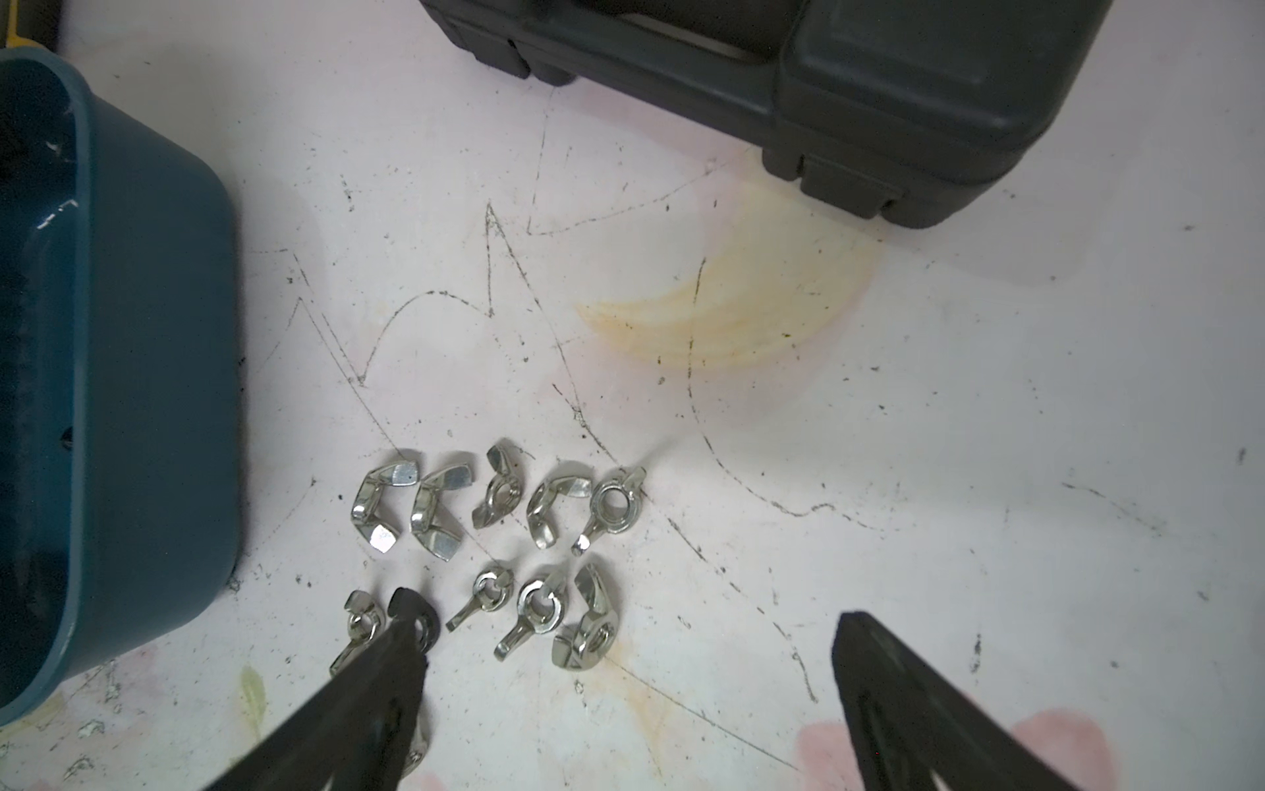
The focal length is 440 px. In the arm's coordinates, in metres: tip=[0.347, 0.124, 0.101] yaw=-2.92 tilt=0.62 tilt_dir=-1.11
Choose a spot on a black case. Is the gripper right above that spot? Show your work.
Black case: at (893, 100)
Going straight down, the gripper lands at: (664, 553)
Gap right in the picture ≈ 0.068 m
Gap up in the picture ≈ 0.124 m
Picture right, in the arm's axes = (cos(yaw), sin(yaw)) = (cos(-2.92), sin(-2.92)) = (-0.976, -0.220)
Picture up, in the arm's axes = (-sin(yaw), cos(yaw)) = (0.220, -0.976)
Move = gap right · picture right + gap up · picture up = 0.068 · (-0.976, -0.220) + 0.124 · (0.220, -0.976) = (-0.039, -0.136) m
New position = tip + move = (0.347, 0.124) + (-0.039, -0.136) = (0.308, -0.012) m
Length of the move = √((-0.039)² + (-0.136)²) = 0.141 m
Lined up (within 0.02 m)? 0.141 ≥ 0.02, so no
